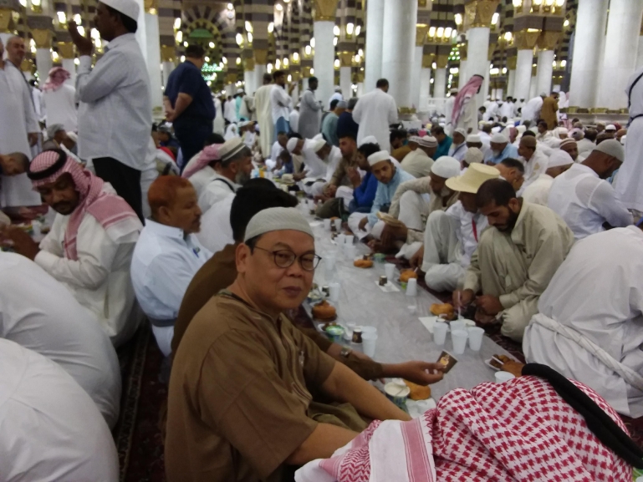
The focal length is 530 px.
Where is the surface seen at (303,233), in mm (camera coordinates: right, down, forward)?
(-44, -19, 1327)

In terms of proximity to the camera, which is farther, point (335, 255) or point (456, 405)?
point (335, 255)

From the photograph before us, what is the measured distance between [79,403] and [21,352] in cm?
19

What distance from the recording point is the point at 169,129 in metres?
7.09

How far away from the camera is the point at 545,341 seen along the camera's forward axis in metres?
2.35

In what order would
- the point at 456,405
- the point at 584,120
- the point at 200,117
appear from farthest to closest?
the point at 584,120, the point at 200,117, the point at 456,405

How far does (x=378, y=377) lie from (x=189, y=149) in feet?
11.8

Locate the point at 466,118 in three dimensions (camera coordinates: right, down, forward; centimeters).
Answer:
(215, -182, 786)

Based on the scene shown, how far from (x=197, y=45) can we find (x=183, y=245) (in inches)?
118

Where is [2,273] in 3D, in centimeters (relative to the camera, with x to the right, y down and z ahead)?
(-96, 10, 160)

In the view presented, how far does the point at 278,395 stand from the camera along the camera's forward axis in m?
1.17

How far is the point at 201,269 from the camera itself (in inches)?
68.6

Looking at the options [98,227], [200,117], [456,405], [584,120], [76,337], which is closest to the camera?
[456,405]

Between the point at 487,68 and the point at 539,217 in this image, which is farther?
the point at 487,68

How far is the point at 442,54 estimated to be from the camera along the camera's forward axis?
18591 mm

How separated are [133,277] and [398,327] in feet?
4.29

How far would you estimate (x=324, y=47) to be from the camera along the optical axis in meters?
10.4

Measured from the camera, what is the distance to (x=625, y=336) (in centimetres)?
217

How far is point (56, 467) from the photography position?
1.21 metres

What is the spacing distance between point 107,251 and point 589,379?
2172 mm

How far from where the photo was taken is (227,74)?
74.2ft

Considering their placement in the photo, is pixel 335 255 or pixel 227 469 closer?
pixel 227 469

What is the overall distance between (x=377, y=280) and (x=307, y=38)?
19393mm
